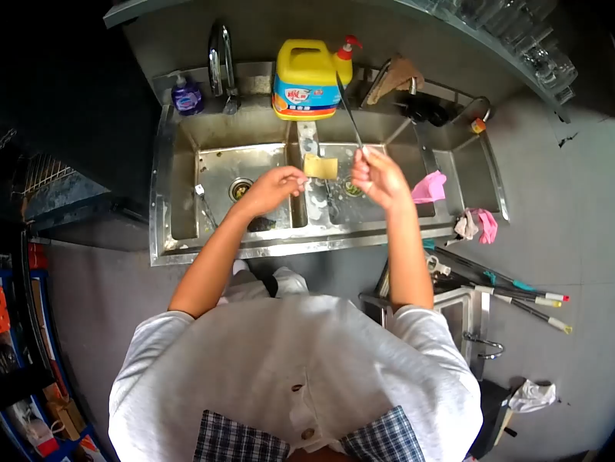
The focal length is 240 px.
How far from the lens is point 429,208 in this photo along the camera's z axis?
779mm

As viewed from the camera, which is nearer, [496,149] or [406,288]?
[406,288]

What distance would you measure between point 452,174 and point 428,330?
1.149 m

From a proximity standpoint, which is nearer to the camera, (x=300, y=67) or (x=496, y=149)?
(x=300, y=67)

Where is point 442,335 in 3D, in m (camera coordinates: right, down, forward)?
(0.210, 0.162, 0.299)

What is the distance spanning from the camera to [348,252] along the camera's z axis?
1415 mm

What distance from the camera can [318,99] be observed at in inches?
23.83

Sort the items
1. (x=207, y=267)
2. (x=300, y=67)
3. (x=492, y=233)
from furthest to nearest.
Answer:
(x=492, y=233)
(x=300, y=67)
(x=207, y=267)

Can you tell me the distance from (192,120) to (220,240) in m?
0.582

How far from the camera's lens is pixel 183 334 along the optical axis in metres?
0.266

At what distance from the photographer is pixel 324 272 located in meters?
1.493

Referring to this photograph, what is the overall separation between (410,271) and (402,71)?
0.507 metres

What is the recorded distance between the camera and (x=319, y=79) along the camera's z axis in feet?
1.727

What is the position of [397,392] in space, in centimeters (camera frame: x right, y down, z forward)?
(9.8, 17.5, 20.1)

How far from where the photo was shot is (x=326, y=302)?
47.0 cm

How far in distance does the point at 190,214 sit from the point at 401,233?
2.270 feet

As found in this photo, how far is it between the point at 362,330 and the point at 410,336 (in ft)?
0.257

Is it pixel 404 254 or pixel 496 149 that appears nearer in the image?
pixel 404 254

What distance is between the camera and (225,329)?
0.302 meters

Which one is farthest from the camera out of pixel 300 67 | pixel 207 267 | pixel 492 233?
pixel 492 233

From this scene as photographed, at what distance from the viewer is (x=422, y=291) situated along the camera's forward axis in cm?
38.7

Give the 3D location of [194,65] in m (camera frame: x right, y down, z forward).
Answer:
(-0.347, -0.507, 0.533)

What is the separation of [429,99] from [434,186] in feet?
1.437
